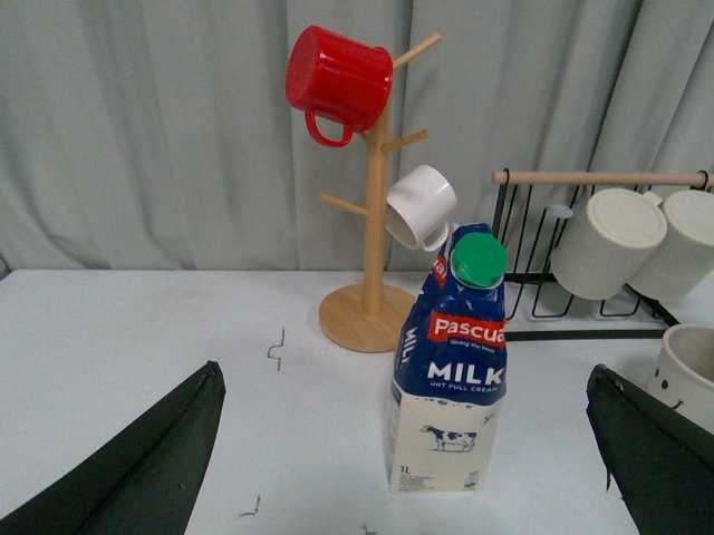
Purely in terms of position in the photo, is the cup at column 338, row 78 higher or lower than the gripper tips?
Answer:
Higher
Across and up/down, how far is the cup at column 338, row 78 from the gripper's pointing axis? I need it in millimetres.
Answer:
Left by 23 mm, then up by 29 mm
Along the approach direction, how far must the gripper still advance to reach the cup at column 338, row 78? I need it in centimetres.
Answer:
Roughly 30.1 cm
